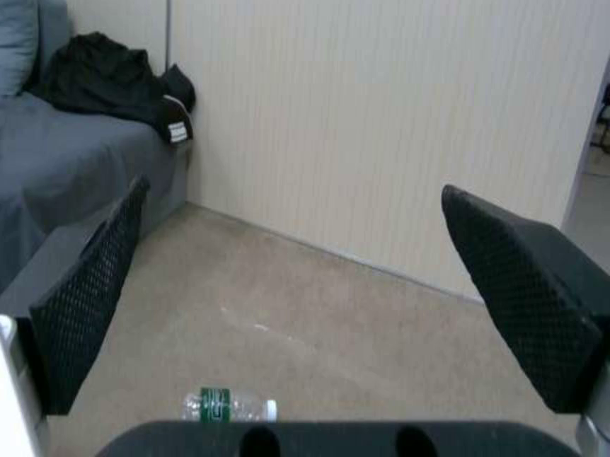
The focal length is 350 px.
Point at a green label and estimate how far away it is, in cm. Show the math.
Pixel: (214, 409)
Endpoints: (202, 405), (229, 405)
Size in pixels = 229 - 202 = 27 px
True size: about 4.9 cm
Depth = focal length * true size / size in pixels = 350 * 4.9 / 27 = 63.5 cm
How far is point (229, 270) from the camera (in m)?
1.06
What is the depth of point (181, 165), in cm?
128.0
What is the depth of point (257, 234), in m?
1.26
